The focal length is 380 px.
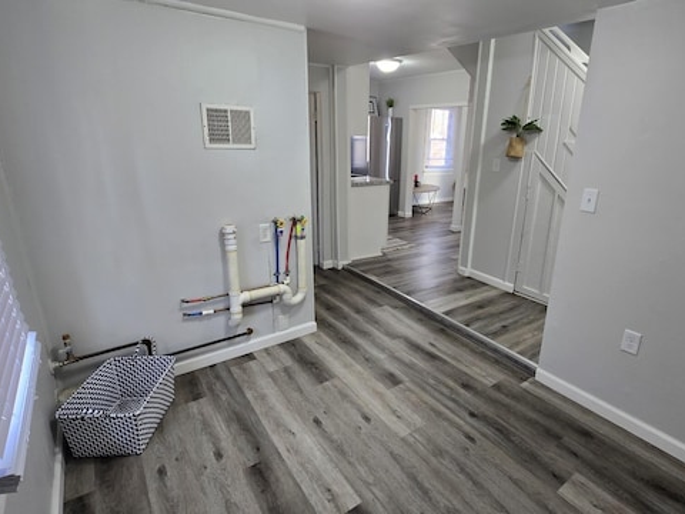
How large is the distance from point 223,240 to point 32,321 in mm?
985

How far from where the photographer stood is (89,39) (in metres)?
1.94

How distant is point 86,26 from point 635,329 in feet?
10.1

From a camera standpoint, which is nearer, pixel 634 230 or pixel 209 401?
pixel 634 230

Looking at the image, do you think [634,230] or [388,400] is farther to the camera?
[388,400]

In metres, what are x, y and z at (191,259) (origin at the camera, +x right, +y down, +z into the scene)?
(-0.91, 0.01, 2.44)

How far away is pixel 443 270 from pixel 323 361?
221 cm

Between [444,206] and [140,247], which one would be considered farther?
[444,206]

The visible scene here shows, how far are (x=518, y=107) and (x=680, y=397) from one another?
2.61 m

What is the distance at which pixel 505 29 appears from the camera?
236 cm

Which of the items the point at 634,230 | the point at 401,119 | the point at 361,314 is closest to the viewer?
the point at 634,230

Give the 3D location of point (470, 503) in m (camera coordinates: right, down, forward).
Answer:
(0.55, 1.05, 1.60)

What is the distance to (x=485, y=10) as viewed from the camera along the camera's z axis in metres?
2.00

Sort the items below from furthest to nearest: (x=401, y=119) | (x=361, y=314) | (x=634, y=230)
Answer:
(x=401, y=119) > (x=361, y=314) > (x=634, y=230)

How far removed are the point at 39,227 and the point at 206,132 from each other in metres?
0.95

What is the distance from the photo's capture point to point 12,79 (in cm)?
184

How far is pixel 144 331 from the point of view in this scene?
7.88ft

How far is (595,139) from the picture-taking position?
1.90 m

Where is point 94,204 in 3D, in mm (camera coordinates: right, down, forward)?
(-1276, -271, 2119)

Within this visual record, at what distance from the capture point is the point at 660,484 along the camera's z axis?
1.64 meters

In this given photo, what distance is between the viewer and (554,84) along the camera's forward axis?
121 inches

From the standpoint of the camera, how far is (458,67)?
6193 millimetres

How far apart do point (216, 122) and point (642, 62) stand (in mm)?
2219
